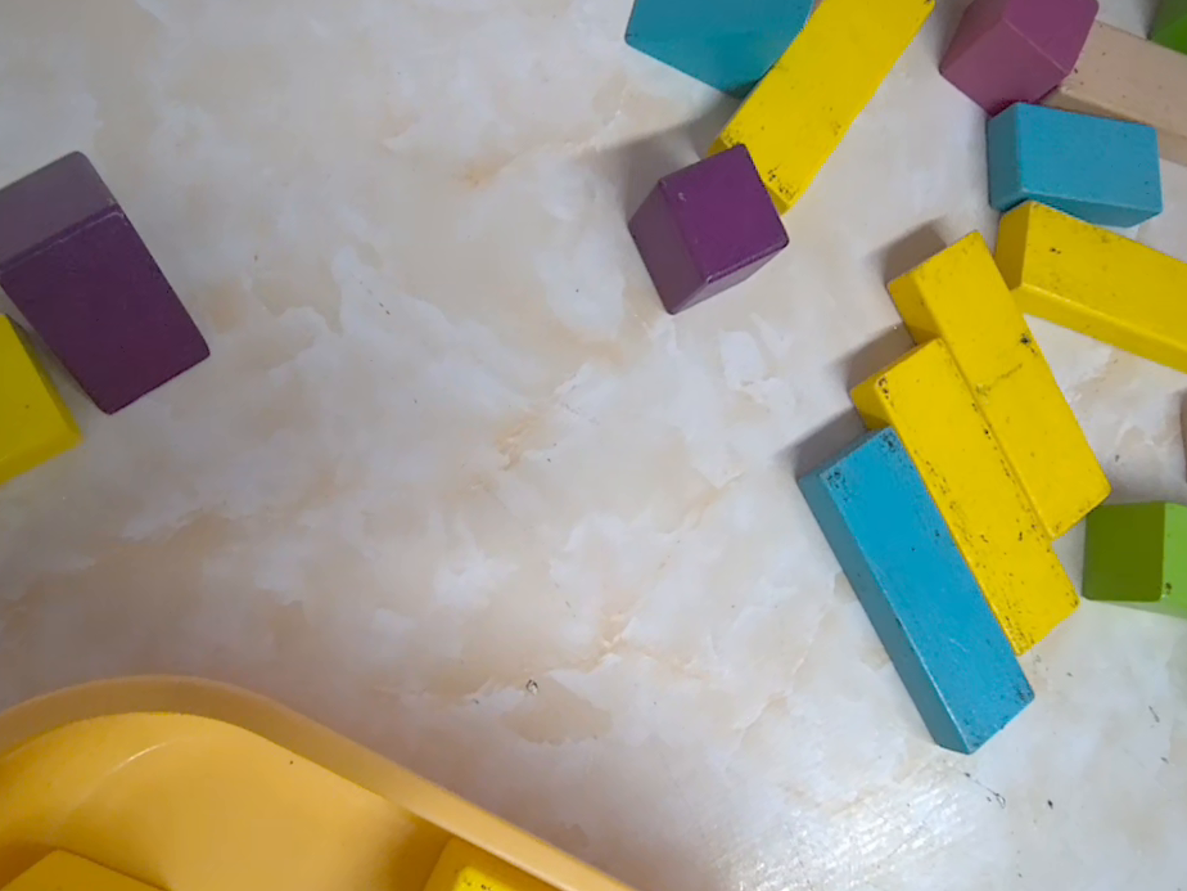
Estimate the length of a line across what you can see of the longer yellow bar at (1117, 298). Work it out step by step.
True span ≈ 3.4 cm
Edges: (1102, 339), (1138, 243)
Apparent span = √((1138 - 1102)² + (339 - 243)²) = 103 px
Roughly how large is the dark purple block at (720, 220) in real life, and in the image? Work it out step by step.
True span ≈ 3.8 cm
Edges: (642, 257), (772, 196)
Apparent span = √((772 - 642)² + (257 - 196)²) = 144 px
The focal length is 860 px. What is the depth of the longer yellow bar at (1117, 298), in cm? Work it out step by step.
Depth = focal length · true span / apparent span = 860 · 3.4 / 103 = 28.4 cm
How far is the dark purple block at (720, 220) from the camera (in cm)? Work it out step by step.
Depth = focal length · true span / apparent span = 860 · 3.8 / 144 = 22.7 cm
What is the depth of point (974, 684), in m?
0.256
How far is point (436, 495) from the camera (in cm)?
23.3
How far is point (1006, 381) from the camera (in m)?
0.271
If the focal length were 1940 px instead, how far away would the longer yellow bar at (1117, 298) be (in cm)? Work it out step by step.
Depth = focal length · true span / apparent span = 1940 · 3.4 / 103 = 64.0 cm
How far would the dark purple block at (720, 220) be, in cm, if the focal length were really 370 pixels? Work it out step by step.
Depth = focal length · true span / apparent span = 370 · 3.8 / 144 = 9.8 cm
